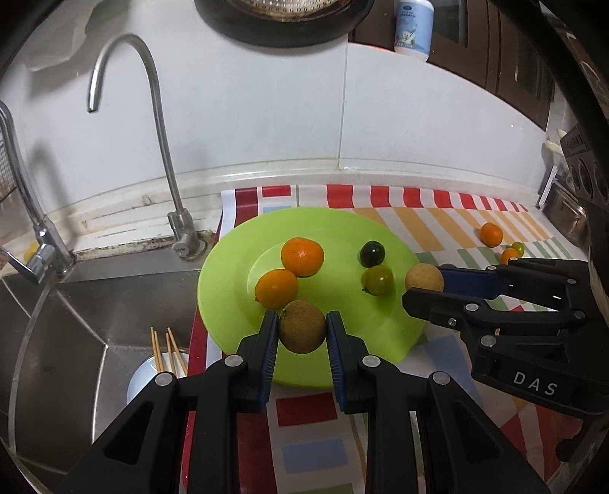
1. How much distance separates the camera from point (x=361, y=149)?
Approximately 13.0 inches.
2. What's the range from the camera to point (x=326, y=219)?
Approximately 11.3 inches.
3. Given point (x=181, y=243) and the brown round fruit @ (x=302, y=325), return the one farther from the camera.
Point (x=181, y=243).
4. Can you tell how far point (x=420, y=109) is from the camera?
Approximately 11.2 inches.
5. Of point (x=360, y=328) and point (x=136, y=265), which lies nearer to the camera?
Point (x=360, y=328).
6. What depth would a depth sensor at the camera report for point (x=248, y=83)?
Approximately 9.3 inches.
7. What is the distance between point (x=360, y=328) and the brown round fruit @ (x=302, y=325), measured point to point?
Approximately 3.8 inches.
